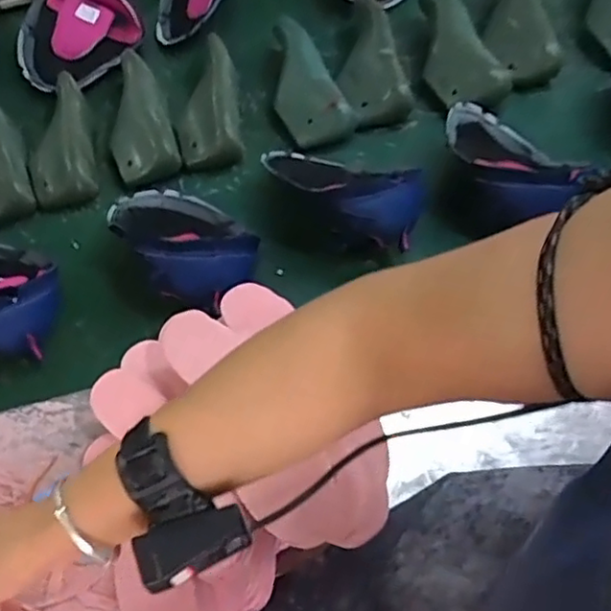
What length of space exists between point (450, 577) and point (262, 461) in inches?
6.99

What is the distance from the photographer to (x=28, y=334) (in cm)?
69.8

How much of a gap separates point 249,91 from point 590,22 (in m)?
0.50

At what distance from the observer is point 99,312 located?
776 mm

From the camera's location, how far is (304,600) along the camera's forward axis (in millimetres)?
556

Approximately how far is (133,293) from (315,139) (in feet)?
1.12

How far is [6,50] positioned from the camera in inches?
40.99

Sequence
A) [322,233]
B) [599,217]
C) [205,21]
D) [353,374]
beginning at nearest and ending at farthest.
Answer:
[599,217] → [353,374] → [322,233] → [205,21]

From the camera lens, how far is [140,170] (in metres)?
0.86

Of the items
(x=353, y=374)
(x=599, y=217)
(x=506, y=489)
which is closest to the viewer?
(x=599, y=217)

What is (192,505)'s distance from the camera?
0.39m

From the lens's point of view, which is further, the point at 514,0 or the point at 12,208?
the point at 514,0

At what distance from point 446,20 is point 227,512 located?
0.99 meters

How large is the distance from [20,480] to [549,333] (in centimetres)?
52.1

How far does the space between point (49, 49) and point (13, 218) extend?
0.36 metres

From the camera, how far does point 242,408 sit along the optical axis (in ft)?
1.31

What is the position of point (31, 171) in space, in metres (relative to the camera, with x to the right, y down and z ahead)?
(-0.382, -0.186, 0.883)

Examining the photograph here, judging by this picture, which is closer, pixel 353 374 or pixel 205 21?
pixel 353 374

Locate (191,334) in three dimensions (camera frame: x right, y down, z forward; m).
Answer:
(-0.106, 0.027, 0.595)

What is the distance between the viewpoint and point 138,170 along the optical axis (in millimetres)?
867

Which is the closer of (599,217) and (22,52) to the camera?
(599,217)

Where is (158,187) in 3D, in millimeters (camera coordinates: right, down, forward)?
(-206, -162, 903)

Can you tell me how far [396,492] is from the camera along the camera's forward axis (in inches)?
25.32
